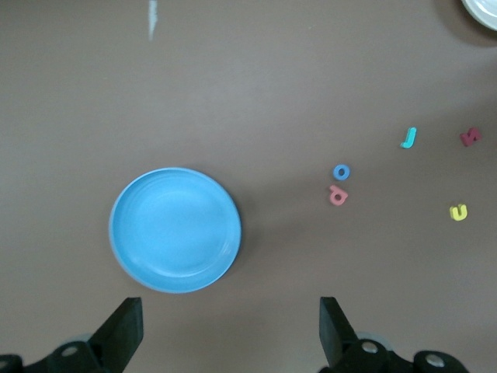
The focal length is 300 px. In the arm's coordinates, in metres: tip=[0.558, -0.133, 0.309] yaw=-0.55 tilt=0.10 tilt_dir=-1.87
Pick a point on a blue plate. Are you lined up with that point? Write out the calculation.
Blue plate: pixel (175, 230)
Going straight down, the gripper lands at: (239, 191)
Error right in the picture ≈ -0.103 m
Error up in the picture ≈ -0.057 m
Picture right, in the arm's axes = (cos(yaw), sin(yaw)) = (cos(-0.55), sin(-0.55)) = (0.853, -0.523)
Picture up, in the arm's axes = (-sin(yaw), cos(yaw)) = (0.523, 0.853)
Move = error right * picture right + error up * picture up = -0.103 * (0.853, -0.523) + (-0.057) * (0.523, 0.853) = (-0.118, 0.005) m
New position = tip + move = (0.558, -0.133) + (-0.118, 0.005) = (0.440, -0.128) m
Length of the move = sqrt((-0.118)^2 + 0.005^2) = 0.118 m
Lined up (within 0.02 m)? 0.118 >= 0.02, so no
